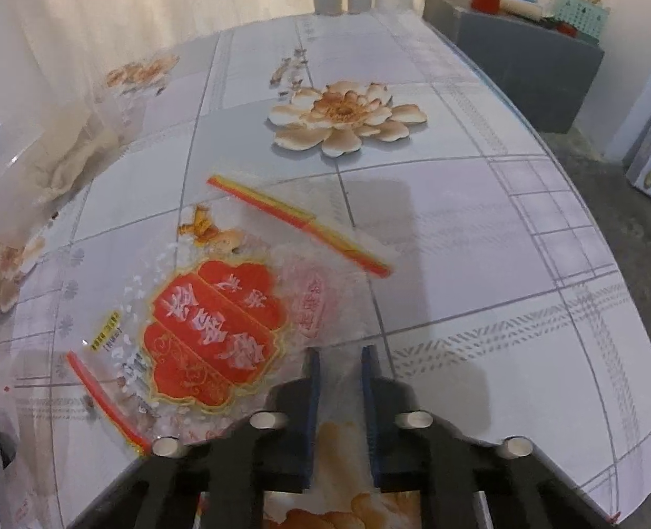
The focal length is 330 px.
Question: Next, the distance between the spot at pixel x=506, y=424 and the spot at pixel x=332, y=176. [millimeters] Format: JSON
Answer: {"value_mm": 108}

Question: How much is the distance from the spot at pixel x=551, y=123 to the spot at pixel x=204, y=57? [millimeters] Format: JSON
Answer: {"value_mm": 1001}

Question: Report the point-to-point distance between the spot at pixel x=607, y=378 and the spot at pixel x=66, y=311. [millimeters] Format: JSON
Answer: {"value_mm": 204}

